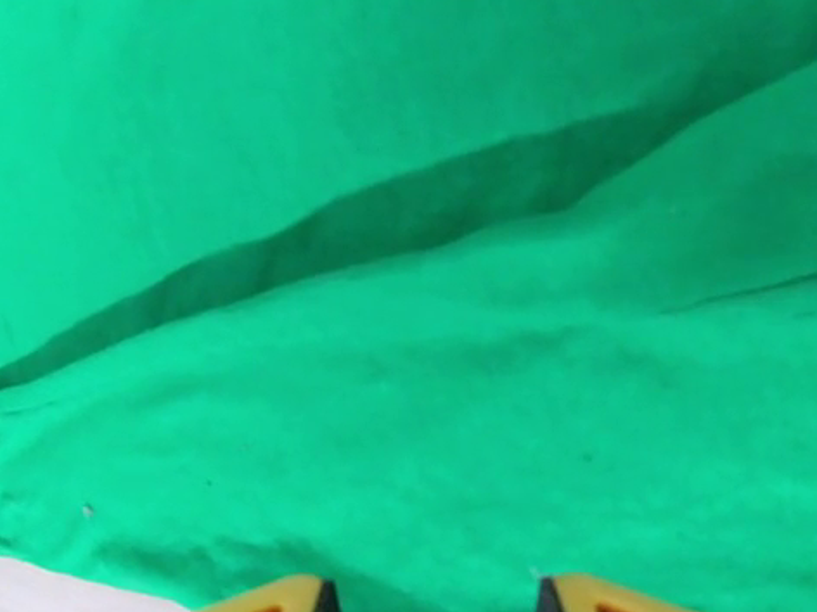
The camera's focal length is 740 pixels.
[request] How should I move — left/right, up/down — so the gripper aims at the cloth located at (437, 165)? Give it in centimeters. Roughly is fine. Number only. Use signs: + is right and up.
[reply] [-1, 3]
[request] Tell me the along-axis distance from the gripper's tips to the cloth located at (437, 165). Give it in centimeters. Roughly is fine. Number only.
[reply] 8
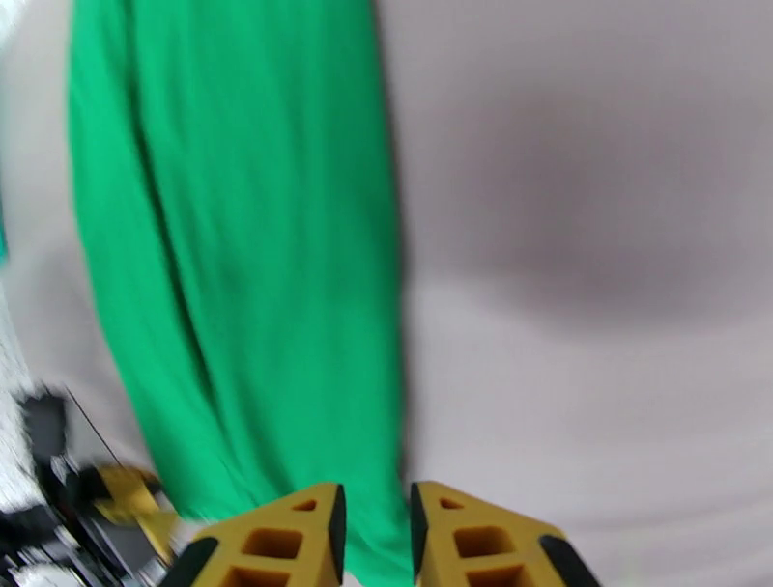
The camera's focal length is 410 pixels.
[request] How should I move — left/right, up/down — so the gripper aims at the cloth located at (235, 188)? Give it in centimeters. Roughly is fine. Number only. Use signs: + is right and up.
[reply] [-6, 5]
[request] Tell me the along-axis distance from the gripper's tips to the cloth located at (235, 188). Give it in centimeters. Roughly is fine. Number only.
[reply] 10
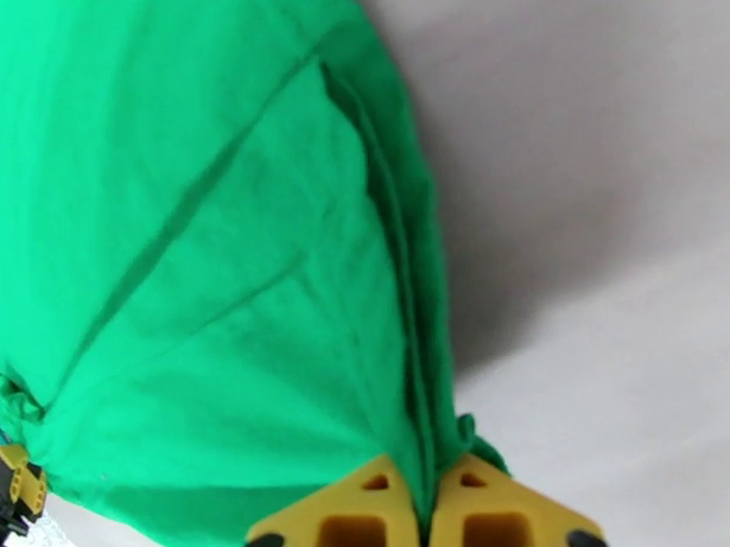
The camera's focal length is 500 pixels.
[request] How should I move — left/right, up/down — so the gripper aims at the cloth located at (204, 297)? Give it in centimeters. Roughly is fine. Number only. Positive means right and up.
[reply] [-7, 1]
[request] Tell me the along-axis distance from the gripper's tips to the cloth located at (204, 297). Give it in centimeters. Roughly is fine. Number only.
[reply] 5
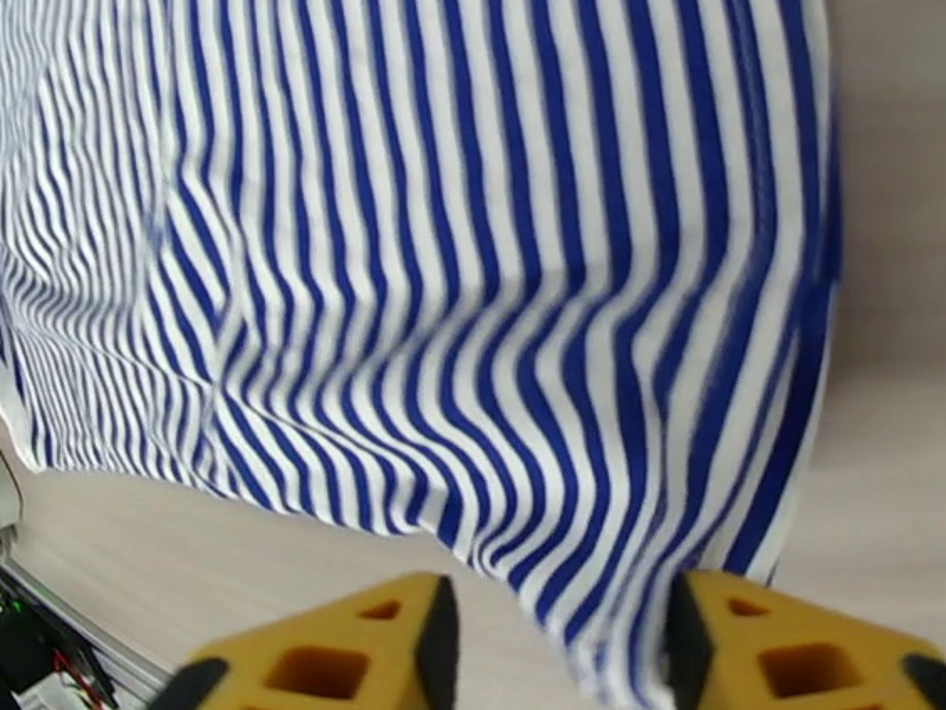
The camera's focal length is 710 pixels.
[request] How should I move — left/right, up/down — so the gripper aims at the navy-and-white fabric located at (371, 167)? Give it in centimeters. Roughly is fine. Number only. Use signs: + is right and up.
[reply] [-5, 4]
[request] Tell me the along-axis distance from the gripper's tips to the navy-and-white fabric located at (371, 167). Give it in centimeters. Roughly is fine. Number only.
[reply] 8
